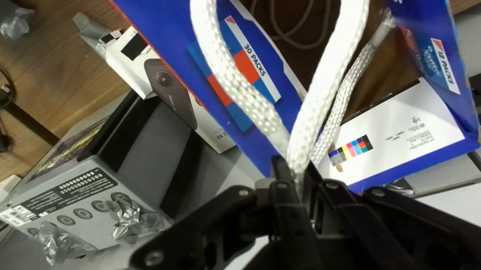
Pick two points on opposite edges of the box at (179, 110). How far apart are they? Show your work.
Physical size ~ 21.9 cm
Edges: (115, 40), (215, 150)
Size in the image = sqrt((215 - 115)**2 + (150 - 40)**2) = 149 px
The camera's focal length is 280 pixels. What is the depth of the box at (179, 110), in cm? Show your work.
Depth = focal length * physical size / size in the image = 280 * 21.9 / 149 = 41.2 cm
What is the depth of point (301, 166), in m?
0.150
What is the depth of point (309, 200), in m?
0.141
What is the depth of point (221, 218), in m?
0.102
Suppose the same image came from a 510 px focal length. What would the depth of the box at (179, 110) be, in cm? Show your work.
Depth = focal length * physical size / size in the image = 510 * 21.9 / 149 = 75.0 cm
